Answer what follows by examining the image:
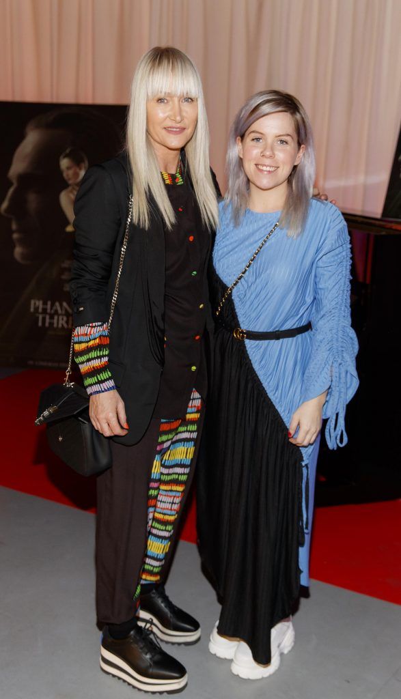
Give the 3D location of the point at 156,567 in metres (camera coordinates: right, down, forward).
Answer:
(-0.14, 0.69, 2.62)

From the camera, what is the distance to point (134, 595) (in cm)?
240

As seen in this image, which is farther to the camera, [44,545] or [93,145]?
[93,145]

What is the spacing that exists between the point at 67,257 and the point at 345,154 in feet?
5.90

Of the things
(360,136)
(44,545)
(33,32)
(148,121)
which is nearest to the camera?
(148,121)

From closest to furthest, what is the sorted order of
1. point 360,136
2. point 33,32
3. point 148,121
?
point 148,121
point 360,136
point 33,32

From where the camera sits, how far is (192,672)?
8.14ft

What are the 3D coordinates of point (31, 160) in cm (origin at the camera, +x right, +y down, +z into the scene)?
(-105, -118, 513)

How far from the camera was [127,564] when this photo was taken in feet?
7.73

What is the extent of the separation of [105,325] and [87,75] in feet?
13.0

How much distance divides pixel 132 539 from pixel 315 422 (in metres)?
0.62

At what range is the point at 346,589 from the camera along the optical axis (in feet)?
9.73

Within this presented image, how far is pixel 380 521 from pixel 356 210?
191cm

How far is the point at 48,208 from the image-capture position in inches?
202

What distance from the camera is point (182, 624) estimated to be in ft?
8.60

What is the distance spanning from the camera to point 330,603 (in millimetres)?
2873

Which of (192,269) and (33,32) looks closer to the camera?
(192,269)

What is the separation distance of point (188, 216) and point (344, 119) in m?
2.80

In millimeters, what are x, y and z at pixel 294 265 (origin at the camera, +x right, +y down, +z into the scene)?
(248, -224, 2189)

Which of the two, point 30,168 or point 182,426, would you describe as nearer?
point 182,426

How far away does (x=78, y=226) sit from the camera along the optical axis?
2.10 metres

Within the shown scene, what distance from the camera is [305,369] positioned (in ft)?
7.64

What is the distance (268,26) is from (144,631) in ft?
12.3
